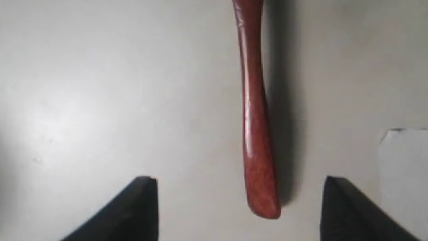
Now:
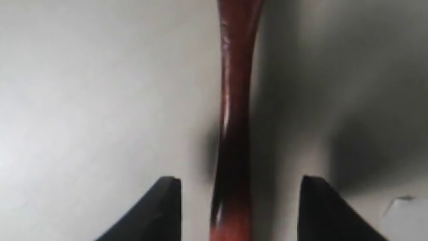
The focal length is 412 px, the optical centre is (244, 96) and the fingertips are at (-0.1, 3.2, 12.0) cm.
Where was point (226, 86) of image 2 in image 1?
[243, 54]
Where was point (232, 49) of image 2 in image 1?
[245, 27]
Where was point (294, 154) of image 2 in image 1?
[303, 93]
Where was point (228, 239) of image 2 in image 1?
[257, 163]
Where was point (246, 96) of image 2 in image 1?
[259, 61]
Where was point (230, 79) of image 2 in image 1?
[246, 49]
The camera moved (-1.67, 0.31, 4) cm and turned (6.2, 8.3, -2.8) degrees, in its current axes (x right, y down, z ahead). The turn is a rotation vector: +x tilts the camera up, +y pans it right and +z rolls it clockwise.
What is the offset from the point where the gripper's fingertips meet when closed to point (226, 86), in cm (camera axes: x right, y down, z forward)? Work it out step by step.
Same point in image 1: (243, 54)
Lens distortion: small
Corrected for the turn = (243, 54) rotated by (-6.2, -8.3, 2.8) degrees = (184, 97)
Disparity in x = 184 - 226 = -42 px
Pixels from centre = 184 - 244 = -60 px
Depth = (focal length × move right - pixels from centre × move ahead) / disparity = (412 × (-1.67) - (-60) × 4) / (-42) = (-688.04 - (-240)) / (-42) = -448.04 / (-42) = 10.7 cm
Right of the camera = (x - centre x) × depth / focal length = (226 - 244) × 10.7 / 412 = -0.5 cm
Down from the camera = (y - centre y) × depth / focal length = (86 - 96) × 10.7 / 412 = -0.3 cm
Offset = (right, down, depth) - fingertips = (-0.5, -0.3, 10.7) - (-0.1, 3.2, 12.0) = (-0.4, -3.5, -1.3) cm
Between the fingers? no
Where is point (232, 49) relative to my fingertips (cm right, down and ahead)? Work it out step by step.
Same point in image 1: (245, 27)
Lens distortion: small
Corrected for the turn = (245, 27) rotated by (-6.2, -8.3, 2.8) degrees = (188, 70)
Disparity in x = 188 - 232 = -44 px
Pixels from centre = 188 - 244 = -56 px
Depth = (focal length × move right - pixels from centre × move ahead) / disparity = (412 × (-1.67) - (-56) × 4) / (-44) = (-688.04 - (-224)) / (-44) = -464.04 / (-44) = 10.5 cm
Right of the camera = (x - centre x) × depth / focal length = (232 - 244) × 10.5 / 412 = -0.3 cm
Down from the camera = (y - centre y) × depth / focal length = (49 - 96) × 10.5 / 412 = -1.2 cm
Offset = (right, down, depth) - fingertips = (-0.3, -1.2, 10.5) - (-0.1, 3.2, 12.0) = (-0.2, -4.4, -1.5) cm
Between the fingers? no
